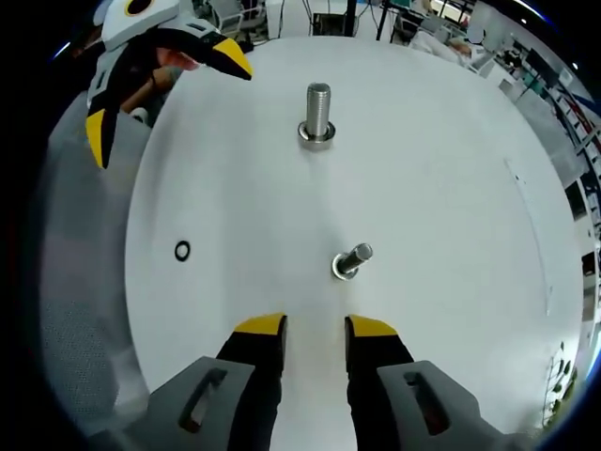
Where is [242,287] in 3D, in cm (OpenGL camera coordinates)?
(-5.0, -4.5, -14.3)

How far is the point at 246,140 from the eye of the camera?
189 millimetres

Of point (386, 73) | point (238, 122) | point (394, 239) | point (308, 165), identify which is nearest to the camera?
point (394, 239)

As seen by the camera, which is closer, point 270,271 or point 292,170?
point 270,271

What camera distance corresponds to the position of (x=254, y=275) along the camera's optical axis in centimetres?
14.6

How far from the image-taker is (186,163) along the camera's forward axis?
0.594 ft

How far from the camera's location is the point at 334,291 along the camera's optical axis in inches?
5.65

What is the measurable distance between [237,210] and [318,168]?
8.3 cm

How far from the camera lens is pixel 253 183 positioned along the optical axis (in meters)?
0.172

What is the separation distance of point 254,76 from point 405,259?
0.327 m

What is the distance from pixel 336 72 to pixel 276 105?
133 millimetres

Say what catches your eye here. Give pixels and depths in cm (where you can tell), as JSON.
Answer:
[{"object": "loose washer", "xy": [182, 250], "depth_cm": 15.1}, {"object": "small bolt", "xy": [350, 260]}]

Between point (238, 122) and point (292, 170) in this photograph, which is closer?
point (292, 170)

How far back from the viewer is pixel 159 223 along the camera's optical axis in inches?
6.26

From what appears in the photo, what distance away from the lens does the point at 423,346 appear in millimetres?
127

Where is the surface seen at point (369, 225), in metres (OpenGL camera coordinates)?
(0.051, 0.004, -0.161)

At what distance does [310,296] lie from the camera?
142 millimetres

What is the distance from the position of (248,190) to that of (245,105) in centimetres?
13.3
